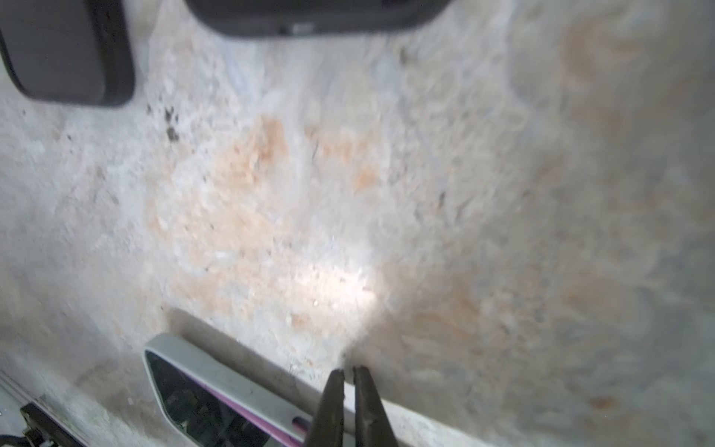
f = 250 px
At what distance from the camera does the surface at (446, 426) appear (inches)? 3.4in
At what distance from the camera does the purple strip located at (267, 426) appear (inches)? 4.1in
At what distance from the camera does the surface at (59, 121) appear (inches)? 4.8in
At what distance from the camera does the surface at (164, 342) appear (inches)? 4.9in
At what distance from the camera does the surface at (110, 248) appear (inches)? 5.5in
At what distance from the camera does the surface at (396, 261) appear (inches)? 3.0in
